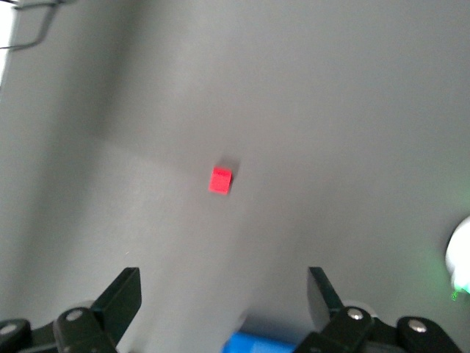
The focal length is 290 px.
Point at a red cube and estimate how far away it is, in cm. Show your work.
Location: (221, 178)
Opposite edges: (217, 193), (223, 168)
Size in pixels = √((223 − 217)² + (193 − 168)²) = 26 px
Real size ≈ 4.8 cm
Depth = focal length × real size ÷ size in pixels = 290 × 4.8 ÷ 26 = 53.5 cm
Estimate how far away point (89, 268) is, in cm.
60.4
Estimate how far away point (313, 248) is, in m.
0.60
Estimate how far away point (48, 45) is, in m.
0.49
